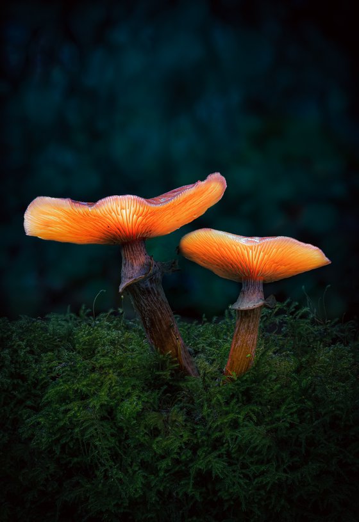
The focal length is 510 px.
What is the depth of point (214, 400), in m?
0.20
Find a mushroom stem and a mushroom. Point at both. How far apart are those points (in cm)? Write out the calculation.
Mushroom stem: at (152, 304), depth ~ 20.3 cm
Mushroom: at (131, 241), depth ~ 20.4 cm
Difference in the image plane ~ 2.7 cm
Depth difference = 20.4 - 20.3 = 0.1 cm
Straight-line distance = sqrt(difference in the image plane**2 + depth difference**2) = sqrt(2.7**2 + 0.1**2) = 2.7 cm
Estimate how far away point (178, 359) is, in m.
0.21
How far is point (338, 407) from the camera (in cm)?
19.2
